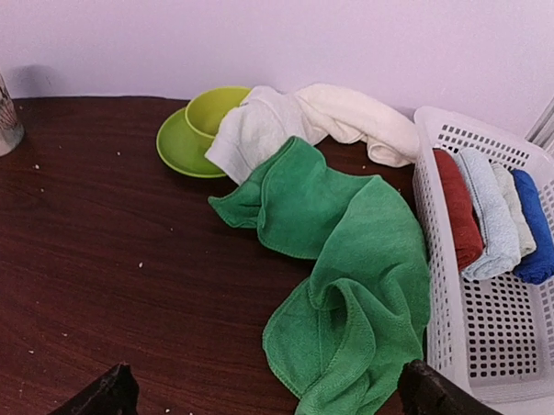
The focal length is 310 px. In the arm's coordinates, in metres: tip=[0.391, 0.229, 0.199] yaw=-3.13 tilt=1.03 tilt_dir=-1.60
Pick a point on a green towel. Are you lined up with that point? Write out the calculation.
Green towel: pixel (340, 339)
Spot straight below the gripper: (257, 400)
Error right in the image ≈ 0.075 m
Error up in the image ≈ 0.052 m
Image right, in the arm's axes = (cos(yaw), sin(yaw)) = (cos(-3.13), sin(-3.13)) = (-1.000, -0.012)
Image up, in the arm's axes = (-sin(yaw), cos(yaw)) = (0.012, -1.000)
Move = error right * image right + error up * image up = 0.075 * (-1.000, -0.012) + 0.052 * (0.012, -1.000) = (-0.074, -0.053) m
Target = tip + move = (0.391, 0.229) + (-0.074, -0.053) = (0.317, 0.176) m
Length of the move = sqrt((-0.074)^2 + (-0.053)^2) = 0.091 m
Lined up (within 0.02 m)? 0.091 >= 0.02, so no
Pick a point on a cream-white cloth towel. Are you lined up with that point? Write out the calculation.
Cream-white cloth towel: pixel (505, 181)
Spot straight below the gripper: (257, 400)
Error right in the image ≈ 0.321 m
Error up in the image ≈ 0.212 m
Image right, in the arm's axes = (cos(yaw), sin(yaw)) = (cos(-3.13), sin(-3.13)) = (-1.000, -0.012)
Image up, in the arm's axes = (-sin(yaw), cos(yaw)) = (0.012, -1.000)
Move = error right * image right + error up * image up = 0.321 * (-1.000, -0.012) + 0.212 * (0.012, -1.000) = (-0.318, -0.216) m
Target = tip + move = (0.391, 0.229) + (-0.318, -0.216) = (0.073, 0.013) m
Length of the move = sqrt((-0.318)^2 + (-0.216)^2) = 0.384 m
Lined up (within 0.02 m)? 0.384 >= 0.02, so no
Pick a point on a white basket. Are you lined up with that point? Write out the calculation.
White basket: pixel (490, 330)
Spot straight below the gripper: (257, 400)
Error right in the image ≈ 0.271 m
Error up in the image ≈ 0.044 m
Image right, in the arm's axes = (cos(yaw), sin(yaw)) = (cos(-3.13), sin(-3.13)) = (-1.000, -0.012)
Image up, in the arm's axes = (-sin(yaw), cos(yaw)) = (0.012, -1.000)
Move = error right * image right + error up * image up = 0.271 * (-1.000, -0.012) + 0.044 * (0.012, -1.000) = (-0.270, -0.047) m
Target = tip + move = (0.391, 0.229) + (-0.270, -0.047) = (0.121, 0.182) m
Length of the move = sqrt((-0.270)^2 + (-0.047)^2) = 0.274 m
Lined up (within 0.02 m)? 0.274 >= 0.02, so no
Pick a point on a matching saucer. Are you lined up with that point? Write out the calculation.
Matching saucer: pixel (177, 144)
Spot straight below the gripper: (257, 400)
Error right in the image ≈ -0.107 m
Error up in the image ≈ 0.300 m
Image right, in the arm's axes = (cos(yaw), sin(yaw)) = (cos(-3.13), sin(-3.13)) = (-1.000, -0.012)
Image up, in the arm's axes = (-sin(yaw), cos(yaw)) = (0.012, -1.000)
Move = error right * image right + error up * image up = -0.107 * (-1.000, -0.012) + 0.300 * (0.012, -1.000) = (0.111, -0.299) m
Target = tip + move = (0.391, 0.229) + (0.111, -0.299) = (0.502, -0.070) m
Length of the move = sqrt(0.111^2 + (-0.299)^2) = 0.319 m
Lined up (within 0.02 m)? 0.319 >= 0.02, so no
